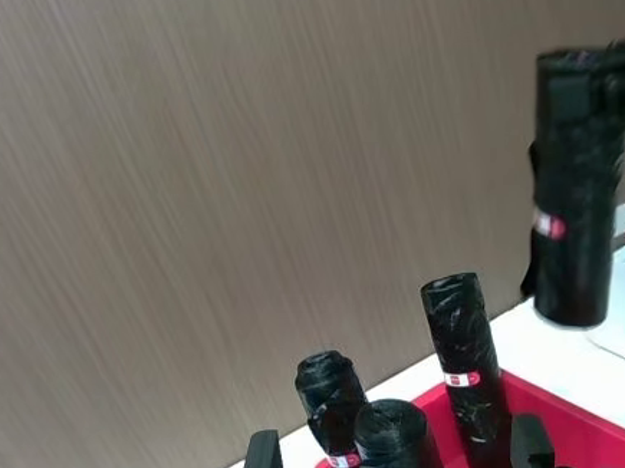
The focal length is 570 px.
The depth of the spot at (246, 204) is 21.8 inches.
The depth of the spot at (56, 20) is 18.9 inches.
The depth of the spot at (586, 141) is 10.4 inches.
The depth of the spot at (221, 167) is 21.3 inches.
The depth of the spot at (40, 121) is 19.1 inches.
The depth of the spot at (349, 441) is 14.9 inches.
